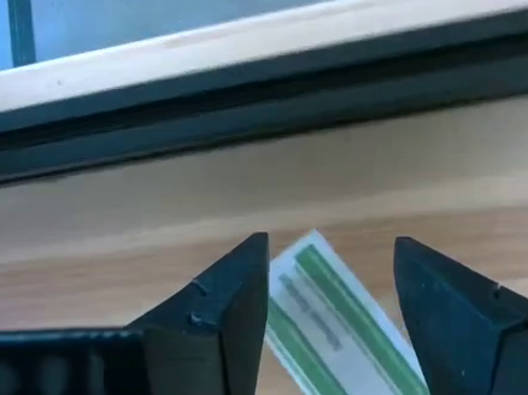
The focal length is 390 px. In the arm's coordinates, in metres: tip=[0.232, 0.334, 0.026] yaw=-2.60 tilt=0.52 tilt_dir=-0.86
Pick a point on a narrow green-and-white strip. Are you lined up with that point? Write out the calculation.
Narrow green-and-white strip: at (326, 318)
Going straight down, the gripper lands at: (336, 251)
Error right in the image ≈ -0.003 m
Error up in the image ≈ -0.021 m
Image right, in the arm's axes = (cos(yaw), sin(yaw)) = (cos(-2.60), sin(-2.60)) = (-0.857, -0.516)
Image up, in the arm's axes = (-sin(yaw), cos(yaw)) = (0.516, -0.857)
Move = error right * image right + error up * image up = -0.003 * (-0.857, -0.516) + (-0.021) * (0.516, -0.857) = (-0.008, 0.020) m
New position = tip + move = (0.232, 0.334) + (-0.008, 0.020) = (0.224, 0.354) m
Distance to move = sqrt((-0.008)^2 + 0.020^2) = 0.022 m
Lined up (within 0.02 m)? 0.022 >= 0.02, so no
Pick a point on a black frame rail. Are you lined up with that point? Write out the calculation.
Black frame rail: at (297, 78)
Going straight down, the gripper lands at: (336, 251)
Error right in the image ≈ -0.010 m
Error up in the image ≈ 0.048 m
Image right, in the arm's axes = (cos(yaw), sin(yaw)) = (cos(-2.60), sin(-2.60)) = (-0.857, -0.516)
Image up, in the arm's axes = (-sin(yaw), cos(yaw)) = (0.516, -0.857)
Move = error right * image right + error up * image up = -0.010 * (-0.857, -0.516) + 0.048 * (0.516, -0.857) = (0.033, -0.036) m
New position = tip + move = (0.232, 0.334) + (0.033, -0.036) = (0.265, 0.298) m
Distance to move = sqrt(0.033^2 + (-0.036)^2) = 0.049 m
Lined up (within 0.02 m)? 0.049 >= 0.02, so no
